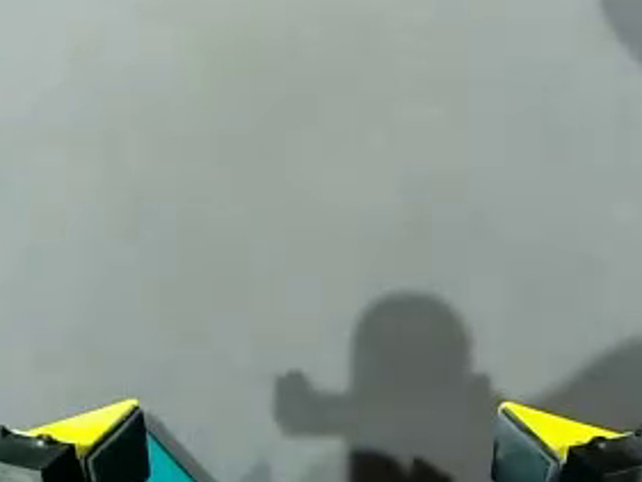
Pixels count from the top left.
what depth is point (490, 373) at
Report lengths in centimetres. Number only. 27.4
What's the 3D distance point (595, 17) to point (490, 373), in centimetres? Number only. 31.4
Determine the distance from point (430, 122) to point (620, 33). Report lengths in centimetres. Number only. 20.6
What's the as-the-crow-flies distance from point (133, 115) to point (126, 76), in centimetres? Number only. 4.3
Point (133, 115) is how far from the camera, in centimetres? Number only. 35.4
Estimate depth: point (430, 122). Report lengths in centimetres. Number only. 32.5
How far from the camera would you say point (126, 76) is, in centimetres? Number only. 36.7
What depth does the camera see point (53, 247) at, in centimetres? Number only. 33.0
